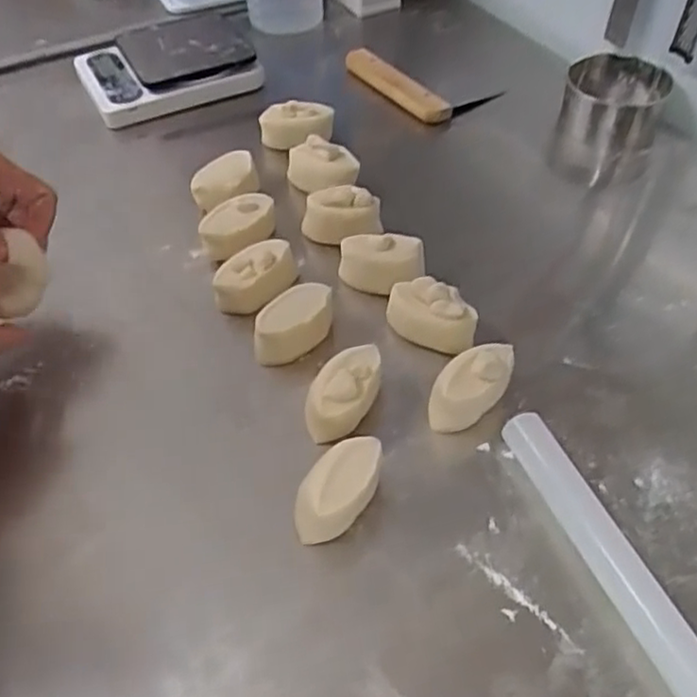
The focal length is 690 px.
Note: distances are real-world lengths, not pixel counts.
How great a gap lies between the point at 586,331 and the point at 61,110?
0.586 meters

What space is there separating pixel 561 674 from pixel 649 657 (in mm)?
49

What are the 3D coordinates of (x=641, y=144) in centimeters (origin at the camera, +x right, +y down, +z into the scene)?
(27.8, -19.3, 65.2)

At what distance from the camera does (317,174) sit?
0.614m

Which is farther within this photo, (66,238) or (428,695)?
(66,238)

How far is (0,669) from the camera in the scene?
36.1cm

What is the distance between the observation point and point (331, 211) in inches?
22.29

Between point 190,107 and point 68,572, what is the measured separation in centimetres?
48.8

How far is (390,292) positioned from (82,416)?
247 millimetres

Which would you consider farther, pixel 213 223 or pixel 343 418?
pixel 213 223

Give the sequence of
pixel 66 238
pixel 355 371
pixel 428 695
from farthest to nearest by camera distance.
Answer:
pixel 66 238
pixel 355 371
pixel 428 695

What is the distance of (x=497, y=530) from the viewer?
1.336 ft

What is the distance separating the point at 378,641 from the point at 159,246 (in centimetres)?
36.6

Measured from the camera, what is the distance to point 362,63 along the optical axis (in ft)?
2.451

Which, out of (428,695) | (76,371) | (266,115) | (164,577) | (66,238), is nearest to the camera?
(428,695)

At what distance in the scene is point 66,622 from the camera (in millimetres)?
376

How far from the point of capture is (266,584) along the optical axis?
393mm

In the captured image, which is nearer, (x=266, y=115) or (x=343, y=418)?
(x=343, y=418)

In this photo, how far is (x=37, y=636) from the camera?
1.218 ft

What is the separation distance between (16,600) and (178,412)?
0.152 meters

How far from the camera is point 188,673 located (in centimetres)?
36.4

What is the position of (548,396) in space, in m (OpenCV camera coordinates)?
(0.137, 0.033, 0.471)

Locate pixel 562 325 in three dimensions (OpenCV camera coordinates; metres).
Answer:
(0.157, -0.017, 0.506)
